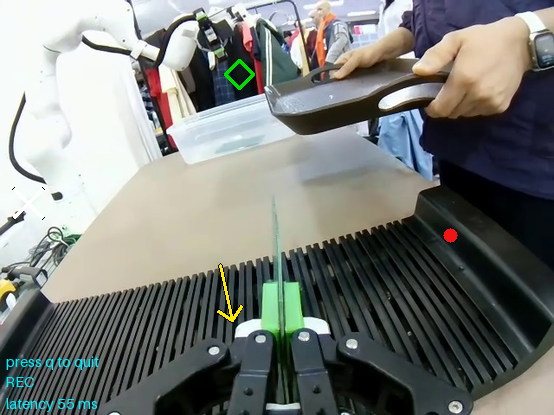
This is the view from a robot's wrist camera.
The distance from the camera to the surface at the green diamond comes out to 68 in.
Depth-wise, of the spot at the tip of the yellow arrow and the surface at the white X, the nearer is the spot at the tip of the yellow arrow.
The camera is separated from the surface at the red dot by 9 in.
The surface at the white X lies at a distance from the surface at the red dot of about 88 in.
